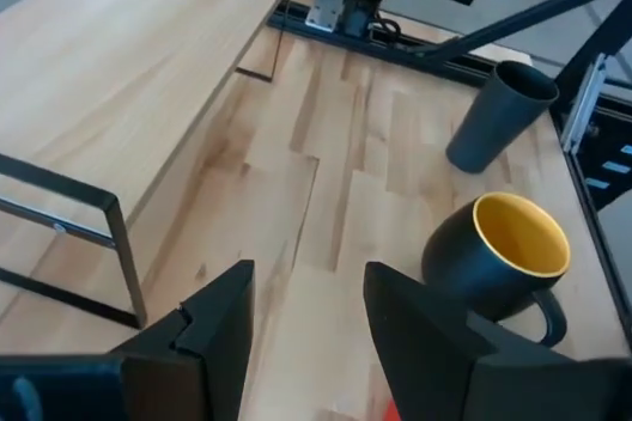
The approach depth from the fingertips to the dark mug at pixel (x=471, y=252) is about 20.0 centimeters.
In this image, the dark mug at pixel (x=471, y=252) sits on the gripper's right.
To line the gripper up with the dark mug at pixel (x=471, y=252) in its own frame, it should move 15.5 centimeters right and 9.1 centimeters down.
